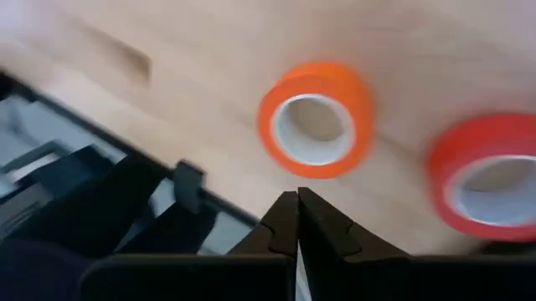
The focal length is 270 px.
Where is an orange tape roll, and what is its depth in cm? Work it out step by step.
Position in the image: (322, 83)
Opposite edges: (258, 120), (373, 120)
Size in pixels = 373 - 258 = 115 px
Physical size ≈ 6.0 cm
Depth = focal length * physical size / size in pixels = 270 * 6.0 / 115 = 14.1 cm
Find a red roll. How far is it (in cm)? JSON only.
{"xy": [494, 216], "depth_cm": 13.2}
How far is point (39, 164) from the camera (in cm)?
103.4
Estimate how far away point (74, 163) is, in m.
0.965
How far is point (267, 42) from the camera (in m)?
0.150
